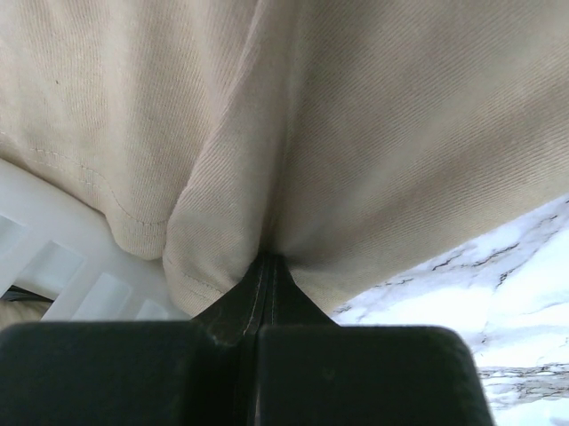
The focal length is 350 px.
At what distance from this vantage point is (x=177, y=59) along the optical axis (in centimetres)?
9.0

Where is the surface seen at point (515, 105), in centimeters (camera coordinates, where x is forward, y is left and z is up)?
(7.7, -5.1, 2.5)

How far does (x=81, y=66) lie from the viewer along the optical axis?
10.0cm

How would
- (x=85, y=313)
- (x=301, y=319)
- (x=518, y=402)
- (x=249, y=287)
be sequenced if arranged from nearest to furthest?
1. (x=301, y=319)
2. (x=249, y=287)
3. (x=85, y=313)
4. (x=518, y=402)

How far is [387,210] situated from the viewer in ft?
0.35

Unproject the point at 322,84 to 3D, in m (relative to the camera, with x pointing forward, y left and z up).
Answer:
(0.086, -0.009, 0.033)

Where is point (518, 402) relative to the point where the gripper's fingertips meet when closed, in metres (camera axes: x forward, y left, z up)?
(0.050, -0.141, -0.089)

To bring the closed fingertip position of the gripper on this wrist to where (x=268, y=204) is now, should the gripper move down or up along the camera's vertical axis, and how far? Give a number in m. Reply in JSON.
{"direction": "up", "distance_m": 0.023}

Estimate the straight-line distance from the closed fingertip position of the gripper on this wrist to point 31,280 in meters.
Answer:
0.11

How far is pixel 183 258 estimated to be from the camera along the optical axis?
13.5cm

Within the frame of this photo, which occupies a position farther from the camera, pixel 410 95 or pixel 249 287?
pixel 249 287

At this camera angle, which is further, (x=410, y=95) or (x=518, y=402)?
(x=518, y=402)

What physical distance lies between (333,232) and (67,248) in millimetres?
98

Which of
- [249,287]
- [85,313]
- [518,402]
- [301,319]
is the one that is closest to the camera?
[301,319]

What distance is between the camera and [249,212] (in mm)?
110

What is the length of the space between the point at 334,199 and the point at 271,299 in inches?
1.45

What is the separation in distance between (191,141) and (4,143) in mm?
77

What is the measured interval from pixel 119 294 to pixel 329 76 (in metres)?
0.11

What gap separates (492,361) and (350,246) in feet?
0.36

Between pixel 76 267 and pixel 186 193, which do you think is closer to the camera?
pixel 186 193

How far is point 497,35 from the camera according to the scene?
0.223 ft

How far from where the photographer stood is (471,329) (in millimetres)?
151

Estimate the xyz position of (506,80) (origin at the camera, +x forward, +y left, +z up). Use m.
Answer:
(0.074, -0.047, 0.030)

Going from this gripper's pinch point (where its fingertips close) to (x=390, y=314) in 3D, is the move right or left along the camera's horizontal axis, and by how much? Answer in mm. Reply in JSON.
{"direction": "right", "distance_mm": 54}

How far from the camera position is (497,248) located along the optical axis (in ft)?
0.36

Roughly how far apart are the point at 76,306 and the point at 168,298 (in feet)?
0.12

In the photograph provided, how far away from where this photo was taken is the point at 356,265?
0.417 feet
